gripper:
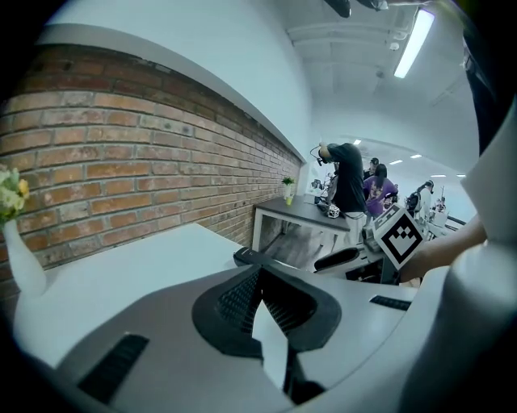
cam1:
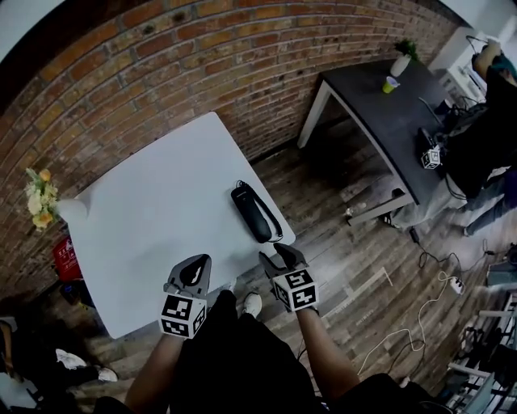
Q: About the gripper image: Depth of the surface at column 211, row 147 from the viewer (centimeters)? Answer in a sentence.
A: From the lens, the surface at column 211, row 147 is about 57.5 cm away.
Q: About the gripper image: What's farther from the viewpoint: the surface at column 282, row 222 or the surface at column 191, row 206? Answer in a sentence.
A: Between the surface at column 191, row 206 and the surface at column 282, row 222, the one that lies farther from the camera is the surface at column 282, row 222.
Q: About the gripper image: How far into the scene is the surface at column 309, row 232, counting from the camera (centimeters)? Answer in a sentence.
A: Measured from the camera, the surface at column 309, row 232 is 227.5 cm away.
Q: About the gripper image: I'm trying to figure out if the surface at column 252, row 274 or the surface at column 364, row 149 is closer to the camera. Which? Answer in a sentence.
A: Between the surface at column 252, row 274 and the surface at column 364, row 149, the one that comes first in depth is the surface at column 252, row 274.
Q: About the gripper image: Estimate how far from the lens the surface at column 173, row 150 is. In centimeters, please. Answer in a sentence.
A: The range from the camera to the surface at column 173, row 150 is 41.6 cm.
